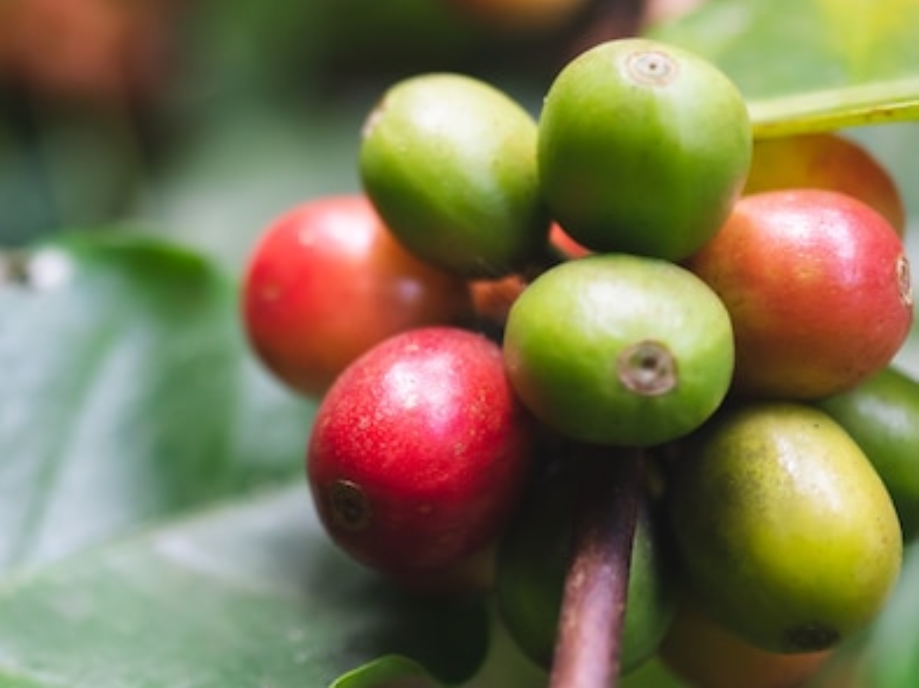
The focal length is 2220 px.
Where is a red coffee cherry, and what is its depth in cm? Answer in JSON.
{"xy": [421, 451], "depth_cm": 13.0}
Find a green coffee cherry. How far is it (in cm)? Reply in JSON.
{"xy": [782, 528], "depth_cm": 12.7}
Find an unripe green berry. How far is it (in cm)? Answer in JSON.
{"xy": [642, 148], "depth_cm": 12.7}
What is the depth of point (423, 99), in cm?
14.0
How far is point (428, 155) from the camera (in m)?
0.137
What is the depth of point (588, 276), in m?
0.128
